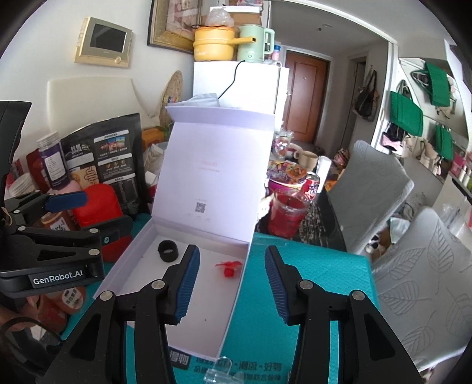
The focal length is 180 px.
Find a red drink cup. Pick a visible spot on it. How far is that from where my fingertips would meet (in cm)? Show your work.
Where the fingertips would meet: pixel (233, 251), depth ≈ 12.9 cm
Red drink cup: pixel (288, 213), depth ≈ 37.4 cm
Forward = object depth - fingertip depth = 37.4 - 12.9 = 24.5 cm
Right of the fingertips ≈ 11.8 cm
Down from the fingertips ≈ -1.2 cm
Distance = √(forward² + right² + down²) = √(24.5² + 11.8² + (-1.2)²) = 27.2 cm
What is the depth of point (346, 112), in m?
2.252
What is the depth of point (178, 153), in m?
0.365
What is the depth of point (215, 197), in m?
0.346
